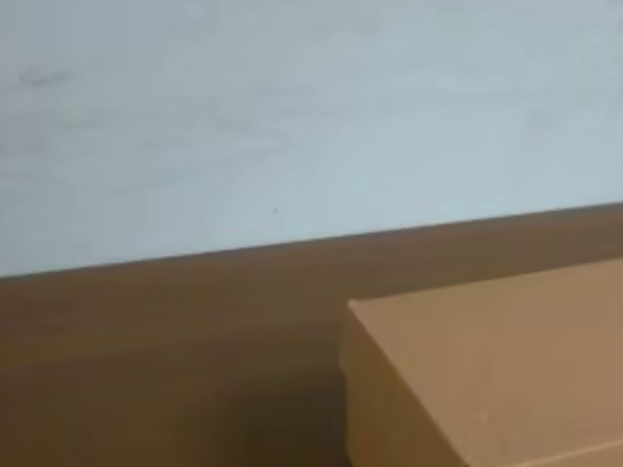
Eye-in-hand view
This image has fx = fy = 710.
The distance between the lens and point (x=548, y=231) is 68.7 cm.
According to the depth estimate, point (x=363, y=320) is 34.6 cm from the camera.
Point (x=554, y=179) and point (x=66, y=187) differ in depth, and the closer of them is point (x=66, y=187).
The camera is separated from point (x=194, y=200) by 63.6 cm.
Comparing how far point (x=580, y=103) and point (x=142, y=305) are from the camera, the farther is point (x=580, y=103).
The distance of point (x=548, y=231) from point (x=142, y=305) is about 39.0 cm.
